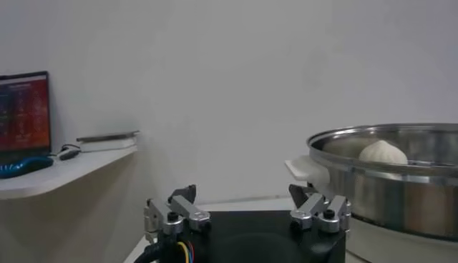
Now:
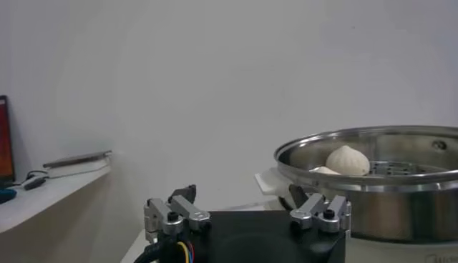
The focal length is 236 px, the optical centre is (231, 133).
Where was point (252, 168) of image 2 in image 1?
[276, 159]
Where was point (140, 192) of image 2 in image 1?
[163, 174]
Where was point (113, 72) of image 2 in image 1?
[146, 54]
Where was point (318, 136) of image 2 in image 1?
[355, 129]
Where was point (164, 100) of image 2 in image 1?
[193, 84]
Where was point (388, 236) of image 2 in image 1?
[432, 232]
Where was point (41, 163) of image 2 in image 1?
[75, 137]
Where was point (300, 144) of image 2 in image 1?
[335, 135]
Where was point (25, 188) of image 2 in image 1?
[60, 158]
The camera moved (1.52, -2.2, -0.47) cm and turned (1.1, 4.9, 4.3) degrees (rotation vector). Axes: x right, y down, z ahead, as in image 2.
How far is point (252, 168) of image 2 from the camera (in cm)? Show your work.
Same point in image 1: (276, 159)
Lens distortion: small
Without the rotation = (276, 159) rotated by (-1.1, -4.9, -4.3) degrees = (257, 161)
Disparity in y = 161 - 168 = -7 px, too small to triangulate
Depth by eye ≈ 70.0 cm
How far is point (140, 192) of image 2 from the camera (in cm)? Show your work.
Same point in image 1: (163, 174)
Lens distortion: small
Without the rotation = (163, 174) rotated by (-1.1, -4.9, -4.3) degrees = (144, 186)
Disparity in y = 186 - 192 = -6 px, too small to triangulate
Depth by eye ≈ 69.3 cm
